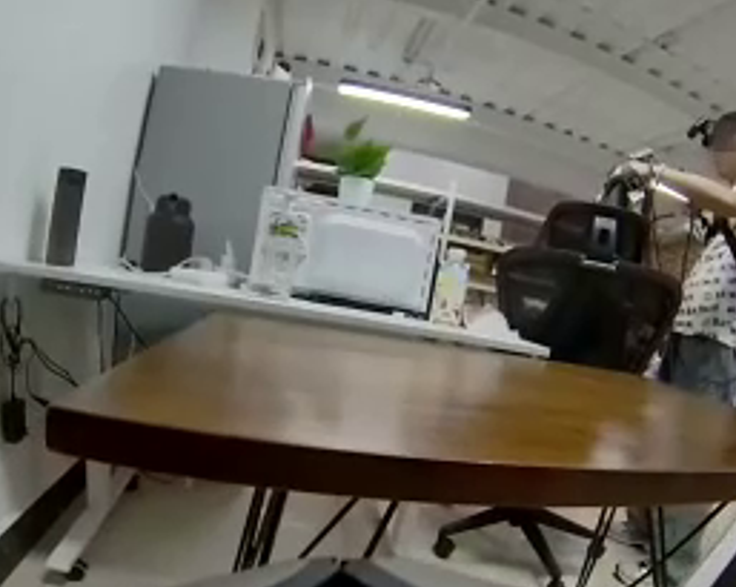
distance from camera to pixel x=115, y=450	190 millimeters.
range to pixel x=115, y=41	1039 millimeters.
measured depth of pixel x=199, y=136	1393 millimeters.
